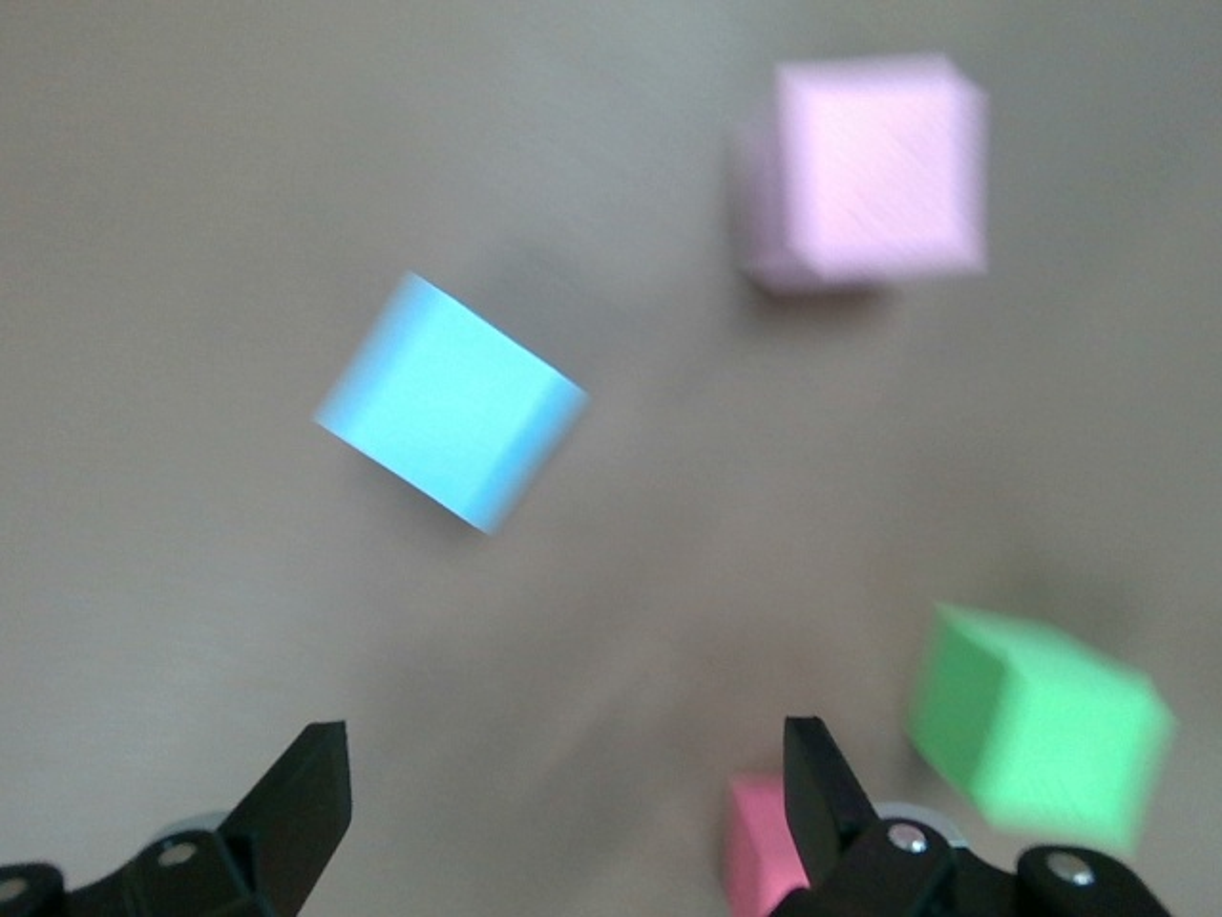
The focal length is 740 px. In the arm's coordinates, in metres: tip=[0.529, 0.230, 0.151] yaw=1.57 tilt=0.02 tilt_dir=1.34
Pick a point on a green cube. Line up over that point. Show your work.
Green cube: pixel (1041, 723)
Going straight down, the gripper lands at: (580, 557)
Gap right in the picture ≈ 0.173 m
Gap up in the picture ≈ -0.054 m
Picture right, in the arm's axes = (cos(yaw), sin(yaw)) = (cos(1.57), sin(1.57)) = (0.001, 1.000)
Picture up, in the arm's axes = (-sin(yaw), cos(yaw)) = (-1.000, 0.001)
Move = gap right × picture right + gap up × picture up = 0.173 × (0.001, 1.000) + (-0.054) × (-1.000, 0.001) = (0.054, 0.173) m
New position = tip + move = (0.529, 0.230) + (0.054, 0.173) = (0.583, 0.403) m
Distance to move = √(0.054² + 0.173²) = 0.181 m
Lined up already (within 0.02 m)? 0.181 ≥ 0.02, so no
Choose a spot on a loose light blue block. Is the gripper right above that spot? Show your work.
Loose light blue block: pixel (453, 400)
Going straight down, the gripper lands at: (580, 557)
Gap right in the picture ≈ -0.039 m
Gap up in the picture ≈ 0.071 m
Picture right, in the arm's axes = (cos(yaw), sin(yaw)) = (cos(1.57), sin(1.57)) = (0.001, 1.000)
Picture up, in the arm's axes = (-sin(yaw), cos(yaw)) = (-1.000, 0.001)
Move = gap right × picture right + gap up × picture up = -0.039 × (0.001, 1.000) + 0.071 × (-1.000, 0.001) = (-0.071, -0.039) m
New position = tip + move = (0.529, 0.230) + (-0.071, -0.039) = (0.458, 0.191) m
Distance to move = √((-0.071)² + (-0.039)²) = 0.081 m
Lined up (within 0.02 m)? 0.081 ≥ 0.02, so no
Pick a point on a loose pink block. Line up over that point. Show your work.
Loose pink block: pixel (869, 170)
Going straight down, the gripper lands at: (580, 557)
Gap right in the picture ≈ 0.101 m
Gap up in the picture ≈ 0.145 m
Picture right, in the arm's axes = (cos(yaw), sin(yaw)) = (cos(1.57), sin(1.57)) = (0.001, 1.000)
Picture up, in the arm's axes = (-sin(yaw), cos(yaw)) = (-1.000, 0.001)
Move = gap right × picture right + gap up × picture up = 0.101 × (0.001, 1.000) + 0.145 × (-1.000, 0.001) = (-0.145, 0.101) m
New position = tip + move = (0.529, 0.230) + (-0.145, 0.101) = (0.384, 0.331) m
Distance to move = √((-0.145)² + 0.101²) = 0.177 m
Lined up already (within 0.02 m)? 0.177 ≥ 0.02, so no
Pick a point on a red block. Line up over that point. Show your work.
Red block: pixel (755, 849)
Going straight down, the gripper lands at: (580, 557)
Gap right in the picture ≈ 0.073 m
Gap up in the picture ≈ -0.124 m
Picture right, in the arm's axes = (cos(yaw), sin(yaw)) = (cos(1.57), sin(1.57)) = (0.001, 1.000)
Picture up, in the arm's axes = (-sin(yaw), cos(yaw)) = (-1.000, 0.001)
Move = gap right × picture right + gap up × picture up = 0.073 × (0.001, 1.000) + (-0.124) × (-1.000, 0.001) = (0.124, 0.073) m
New position = tip + move = (0.529, 0.230) + (0.124, 0.073) = (0.653, 0.303) m
Distance to move = √(0.124² + 0.073²) = 0.144 m
Lined up already (within 0.02 m)? 0.144 ≥ 0.02, so no
